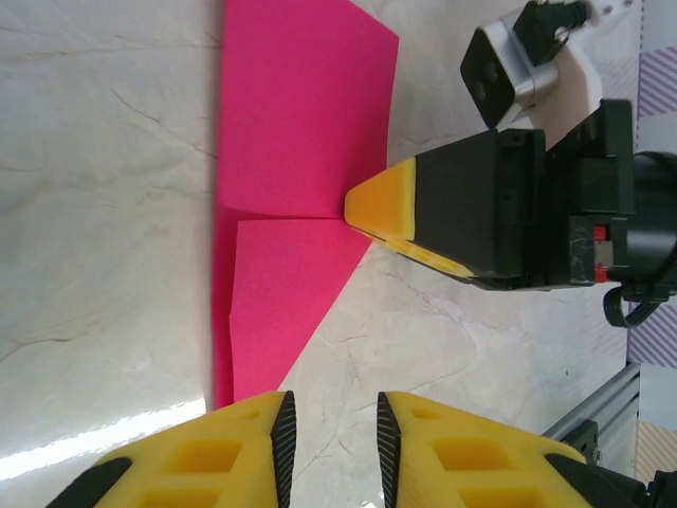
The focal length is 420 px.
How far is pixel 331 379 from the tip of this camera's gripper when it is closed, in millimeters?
109

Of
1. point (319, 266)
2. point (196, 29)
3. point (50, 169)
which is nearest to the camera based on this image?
point (50, 169)

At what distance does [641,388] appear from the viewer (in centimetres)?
59.6

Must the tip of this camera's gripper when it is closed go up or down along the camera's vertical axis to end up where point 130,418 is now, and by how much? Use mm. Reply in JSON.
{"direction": "down", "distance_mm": 20}

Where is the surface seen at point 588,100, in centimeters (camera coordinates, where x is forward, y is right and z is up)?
(17.5, 10.9, 6.6)

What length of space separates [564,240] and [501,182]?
38 mm

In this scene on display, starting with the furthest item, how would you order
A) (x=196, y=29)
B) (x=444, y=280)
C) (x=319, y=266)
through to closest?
1. (x=444, y=280)
2. (x=319, y=266)
3. (x=196, y=29)

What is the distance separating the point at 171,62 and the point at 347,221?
0.094m

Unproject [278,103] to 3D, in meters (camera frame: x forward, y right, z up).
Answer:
(0.170, -0.022, 0.062)

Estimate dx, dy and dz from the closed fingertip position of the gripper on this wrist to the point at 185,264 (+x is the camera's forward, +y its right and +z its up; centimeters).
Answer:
(5.6, -5.3, 3.2)

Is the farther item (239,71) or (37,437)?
(239,71)

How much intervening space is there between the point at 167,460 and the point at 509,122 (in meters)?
0.214

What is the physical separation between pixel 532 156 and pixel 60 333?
18.3cm

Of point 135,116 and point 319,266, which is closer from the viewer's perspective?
point 135,116

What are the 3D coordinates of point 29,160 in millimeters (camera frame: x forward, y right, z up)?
(117, -86, 27)

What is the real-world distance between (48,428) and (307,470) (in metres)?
0.111

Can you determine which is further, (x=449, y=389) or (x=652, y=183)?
(x=449, y=389)

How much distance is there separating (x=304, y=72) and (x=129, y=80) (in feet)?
0.241

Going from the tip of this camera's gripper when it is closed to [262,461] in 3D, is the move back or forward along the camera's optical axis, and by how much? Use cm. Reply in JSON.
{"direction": "back", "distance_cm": 2.9}

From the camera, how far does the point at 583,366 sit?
437 millimetres

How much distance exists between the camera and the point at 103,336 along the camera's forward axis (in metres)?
0.132

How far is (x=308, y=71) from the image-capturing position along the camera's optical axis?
7.07 inches

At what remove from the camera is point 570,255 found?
139mm

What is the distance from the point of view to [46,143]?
119 millimetres

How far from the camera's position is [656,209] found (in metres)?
0.159

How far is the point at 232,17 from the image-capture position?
15.4 centimetres

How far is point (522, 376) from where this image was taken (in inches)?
13.33
